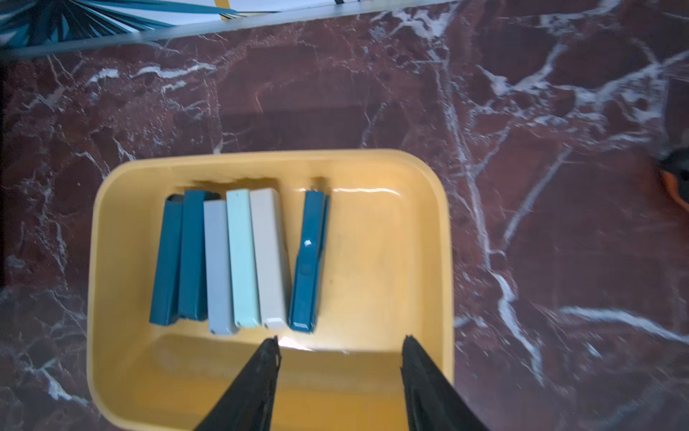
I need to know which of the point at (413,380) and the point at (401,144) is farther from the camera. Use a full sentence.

Checking the point at (413,380) against the point at (401,144), the farther from the camera turns out to be the point at (401,144).

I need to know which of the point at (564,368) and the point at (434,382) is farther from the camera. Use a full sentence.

Checking the point at (564,368) against the point at (434,382), the farther from the camera turns out to be the point at (564,368).

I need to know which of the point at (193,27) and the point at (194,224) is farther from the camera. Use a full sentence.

Checking the point at (193,27) against the point at (194,224), the farther from the camera turns out to be the point at (193,27).

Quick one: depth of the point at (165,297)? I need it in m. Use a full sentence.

From where the picture was taken, the point at (165,297) is about 0.276 m away.

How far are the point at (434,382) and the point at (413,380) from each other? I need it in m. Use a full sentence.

Between the point at (434,382) and the point at (413,380), the distance is 0.013 m.

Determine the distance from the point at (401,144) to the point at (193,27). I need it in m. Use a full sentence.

The point at (401,144) and the point at (193,27) sit about 0.325 m from each other.

